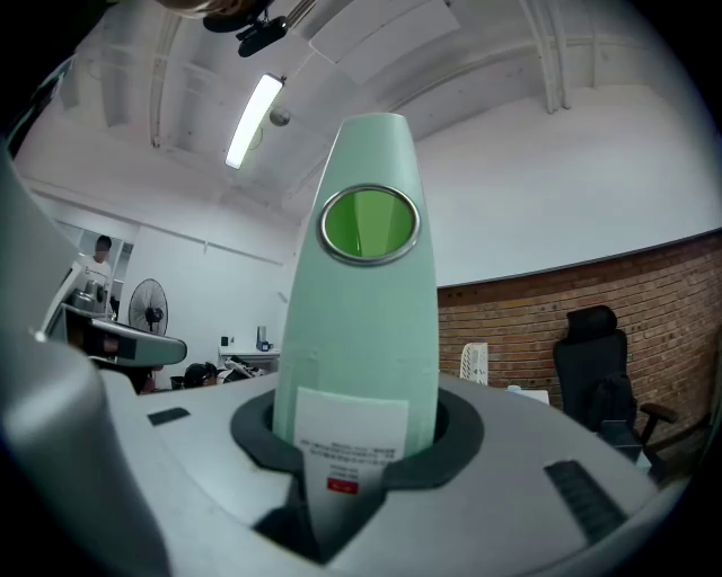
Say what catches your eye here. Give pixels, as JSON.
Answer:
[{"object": "white label", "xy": [348, 441]}]

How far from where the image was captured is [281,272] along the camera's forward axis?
107.82 inches

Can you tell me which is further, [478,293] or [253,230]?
[253,230]

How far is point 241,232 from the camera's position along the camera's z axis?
2.31 metres

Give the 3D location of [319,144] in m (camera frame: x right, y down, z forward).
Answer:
(-0.486, -1.660, 1.693)

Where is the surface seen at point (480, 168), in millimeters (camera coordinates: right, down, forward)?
(977, -931, 1063)

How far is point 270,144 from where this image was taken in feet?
5.36

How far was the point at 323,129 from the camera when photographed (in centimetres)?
149.5

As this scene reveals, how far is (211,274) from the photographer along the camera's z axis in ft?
6.37

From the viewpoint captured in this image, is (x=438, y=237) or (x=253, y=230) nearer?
(x=438, y=237)

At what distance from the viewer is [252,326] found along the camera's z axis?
7.410 ft

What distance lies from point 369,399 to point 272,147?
8.629ft

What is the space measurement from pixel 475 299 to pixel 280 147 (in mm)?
2650

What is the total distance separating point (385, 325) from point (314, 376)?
31mm

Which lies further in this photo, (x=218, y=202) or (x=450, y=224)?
(x=218, y=202)

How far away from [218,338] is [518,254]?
3274 mm

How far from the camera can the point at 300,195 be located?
96.74 inches

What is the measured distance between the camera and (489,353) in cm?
94.7
